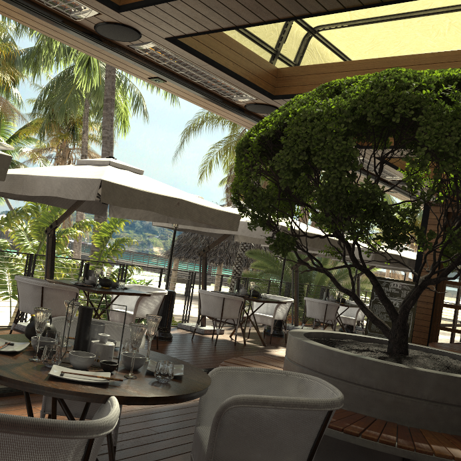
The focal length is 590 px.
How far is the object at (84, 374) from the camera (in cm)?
236.3
